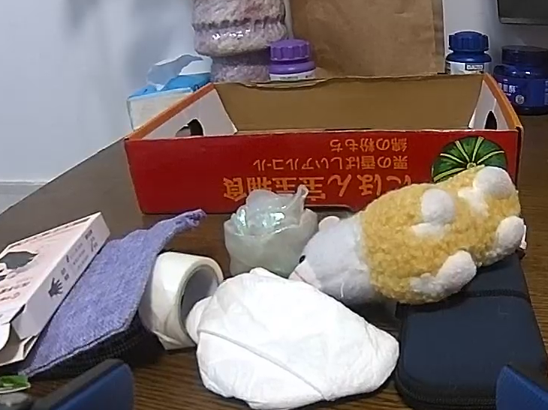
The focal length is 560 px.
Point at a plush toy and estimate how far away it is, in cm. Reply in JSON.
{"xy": [421, 239], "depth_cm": 25.6}
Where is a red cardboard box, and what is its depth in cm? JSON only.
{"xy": [350, 142], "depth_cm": 41.6}
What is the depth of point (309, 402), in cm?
24.9
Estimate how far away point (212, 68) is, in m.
0.76
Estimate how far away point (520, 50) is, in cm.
66.5
